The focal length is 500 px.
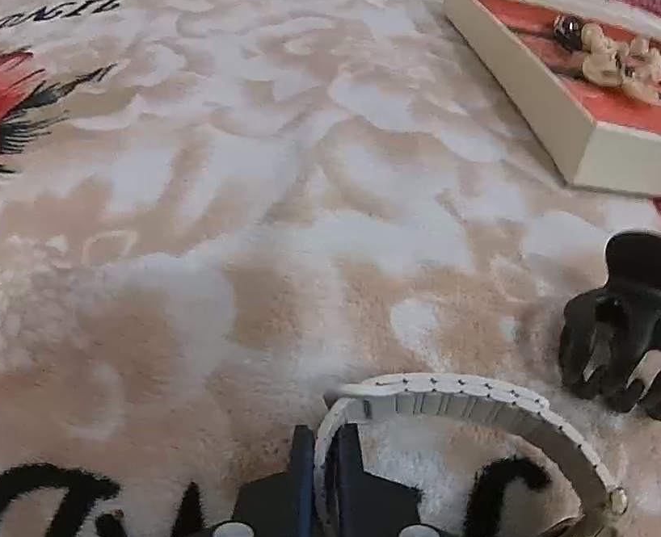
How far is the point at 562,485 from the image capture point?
4.71 inches

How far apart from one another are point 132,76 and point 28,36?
171mm

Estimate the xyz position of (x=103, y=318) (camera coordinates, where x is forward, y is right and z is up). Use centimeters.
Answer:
(14.9, -7.3, -1.5)

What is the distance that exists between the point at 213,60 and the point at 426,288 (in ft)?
0.66

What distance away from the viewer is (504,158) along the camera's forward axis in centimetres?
22.1

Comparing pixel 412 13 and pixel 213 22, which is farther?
pixel 412 13

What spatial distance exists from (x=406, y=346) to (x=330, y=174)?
8.2 centimetres

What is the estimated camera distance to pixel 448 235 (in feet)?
0.60

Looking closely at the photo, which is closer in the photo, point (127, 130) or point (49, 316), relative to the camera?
point (49, 316)

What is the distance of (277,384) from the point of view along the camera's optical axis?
0.451ft

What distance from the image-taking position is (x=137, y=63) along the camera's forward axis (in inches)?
10.90

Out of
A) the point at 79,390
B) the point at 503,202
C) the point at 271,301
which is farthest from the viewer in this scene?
the point at 503,202

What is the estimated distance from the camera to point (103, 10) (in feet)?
1.20

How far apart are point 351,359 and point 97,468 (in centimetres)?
7.9

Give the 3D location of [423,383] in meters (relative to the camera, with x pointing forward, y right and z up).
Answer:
(0.121, 0.023, -0.028)

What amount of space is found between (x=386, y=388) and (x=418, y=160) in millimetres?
119

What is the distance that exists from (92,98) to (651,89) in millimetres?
354

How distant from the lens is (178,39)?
30.4cm

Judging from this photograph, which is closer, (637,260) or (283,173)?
(637,260)

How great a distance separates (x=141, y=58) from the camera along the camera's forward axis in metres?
0.28

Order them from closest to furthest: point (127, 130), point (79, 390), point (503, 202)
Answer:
point (79, 390)
point (503, 202)
point (127, 130)

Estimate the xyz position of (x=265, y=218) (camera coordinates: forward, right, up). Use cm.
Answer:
(18.2, -2.4, 1.8)

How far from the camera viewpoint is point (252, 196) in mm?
190
